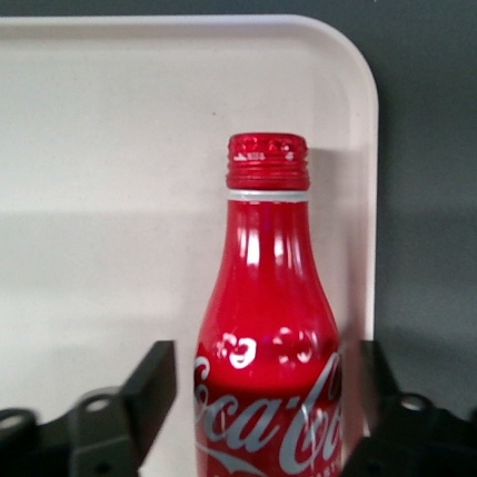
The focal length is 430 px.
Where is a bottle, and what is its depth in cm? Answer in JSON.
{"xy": [267, 363], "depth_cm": 12.9}
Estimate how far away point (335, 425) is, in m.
0.141
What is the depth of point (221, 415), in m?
0.132
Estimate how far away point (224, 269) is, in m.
0.143
